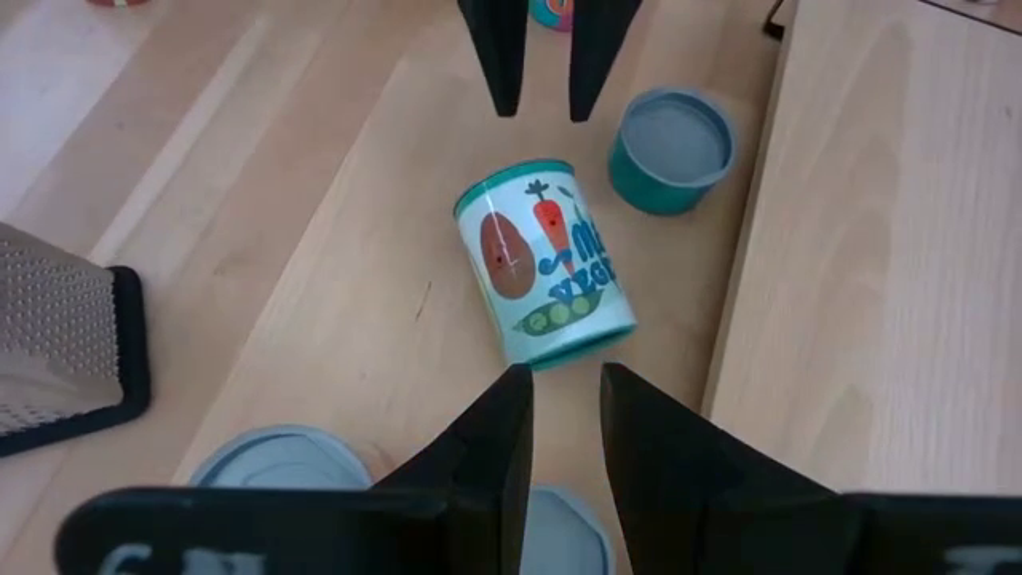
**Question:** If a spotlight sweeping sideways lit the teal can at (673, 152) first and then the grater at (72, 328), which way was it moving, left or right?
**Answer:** left

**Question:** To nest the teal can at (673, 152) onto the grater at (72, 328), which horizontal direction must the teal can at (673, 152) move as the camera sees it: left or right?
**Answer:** left

